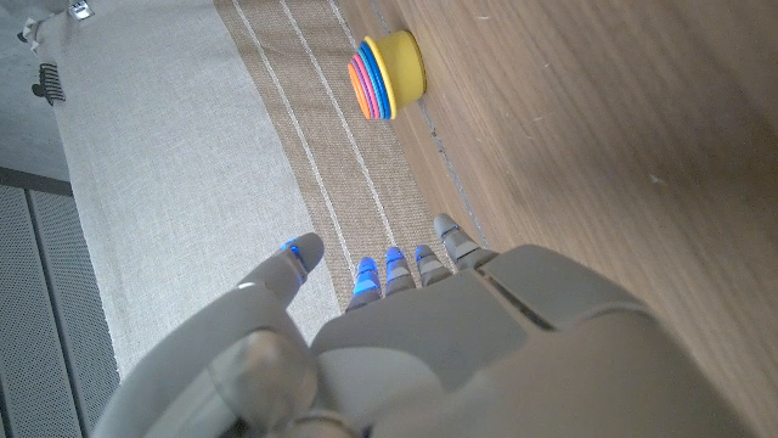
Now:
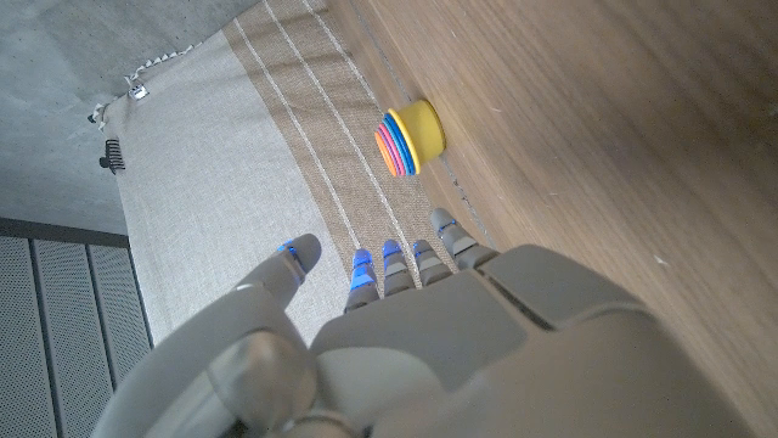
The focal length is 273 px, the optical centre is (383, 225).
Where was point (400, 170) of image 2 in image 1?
[374, 113]
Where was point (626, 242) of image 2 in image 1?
[616, 167]
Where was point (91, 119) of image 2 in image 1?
[22, 38]
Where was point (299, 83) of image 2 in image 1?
[274, 21]
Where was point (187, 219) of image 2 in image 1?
[141, 164]
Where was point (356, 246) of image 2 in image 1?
[328, 206]
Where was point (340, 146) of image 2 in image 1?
[317, 97]
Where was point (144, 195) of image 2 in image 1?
[88, 133]
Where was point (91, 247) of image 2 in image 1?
[32, 193]
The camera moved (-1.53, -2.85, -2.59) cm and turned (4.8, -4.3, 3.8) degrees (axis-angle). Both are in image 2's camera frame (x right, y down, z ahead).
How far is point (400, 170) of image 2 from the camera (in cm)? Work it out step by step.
Same point in image 1: (374, 113)
Lens distortion: small, but non-square pixels can throw off triangulation
Depth by eye ~ 34.6 cm
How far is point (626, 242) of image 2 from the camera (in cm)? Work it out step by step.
Same point in image 1: (616, 167)
Lens distortion: small
With the camera's turn undone = (616, 167) rotated by (-4.8, 4.3, -3.8) degrees = (645, 171)
Shift in y = 171 - 242 = -71 px
Pixels from centre = 171 - 225 = -54 px
Depth = (focal length * move down - pixels from centre * move ahead) / shift = (273 * (-2.85) - (-54) * (-2.59)) / (-71) = (-778.05 - 139.86) / (-71) = -917.91 / (-71) = 12.9 cm
